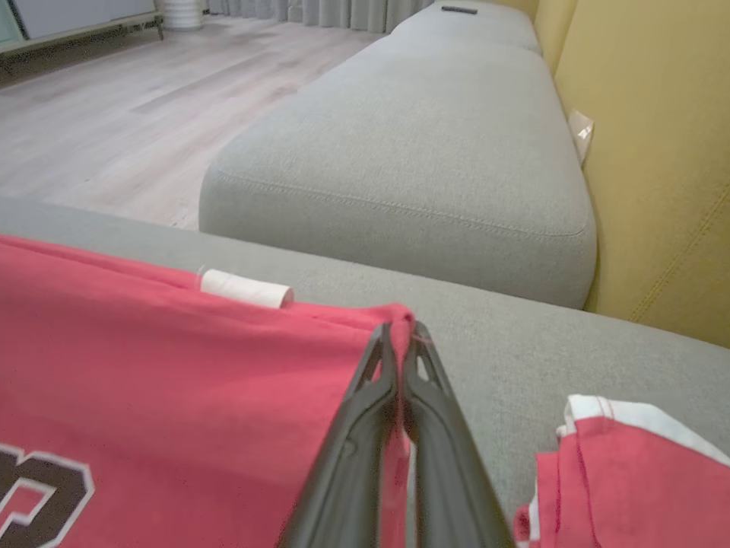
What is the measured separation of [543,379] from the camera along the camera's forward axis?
0.23 meters

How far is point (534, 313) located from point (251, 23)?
371.9cm

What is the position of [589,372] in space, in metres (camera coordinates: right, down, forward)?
(0.153, 0.067, 0.238)

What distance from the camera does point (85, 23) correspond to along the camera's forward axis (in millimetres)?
2130

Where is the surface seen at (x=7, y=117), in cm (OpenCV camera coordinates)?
(-140.3, -61.4, 156.5)

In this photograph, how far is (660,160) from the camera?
39.2cm

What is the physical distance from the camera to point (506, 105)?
710mm

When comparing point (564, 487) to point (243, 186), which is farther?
point (243, 186)

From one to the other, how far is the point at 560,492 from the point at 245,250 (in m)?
0.31

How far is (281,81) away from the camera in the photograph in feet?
6.68

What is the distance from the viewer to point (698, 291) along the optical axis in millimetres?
351

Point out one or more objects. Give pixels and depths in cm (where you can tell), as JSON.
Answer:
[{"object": "cloth", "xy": [653, 488], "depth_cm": 13.1}, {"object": "yellow backrest", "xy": [729, 153], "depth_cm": 30.0}, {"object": "garment", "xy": [137, 365]}]

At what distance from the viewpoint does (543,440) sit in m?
0.19

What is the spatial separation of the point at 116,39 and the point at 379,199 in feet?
10.00

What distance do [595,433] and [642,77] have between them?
0.55 m

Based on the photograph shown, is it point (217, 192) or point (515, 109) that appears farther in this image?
point (515, 109)

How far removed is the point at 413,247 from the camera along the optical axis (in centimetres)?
47.4

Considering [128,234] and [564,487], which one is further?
[128,234]
